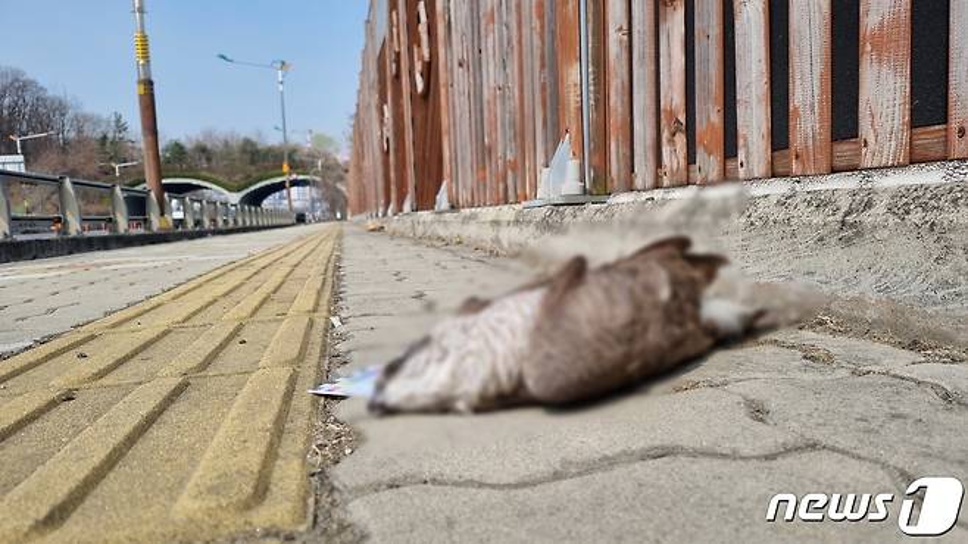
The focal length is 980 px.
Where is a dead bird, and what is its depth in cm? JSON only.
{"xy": [570, 334], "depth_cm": 95.5}
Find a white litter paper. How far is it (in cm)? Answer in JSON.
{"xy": [350, 384], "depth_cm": 101.6}
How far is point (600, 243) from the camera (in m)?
0.967
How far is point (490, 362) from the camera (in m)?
0.958
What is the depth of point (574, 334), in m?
0.955
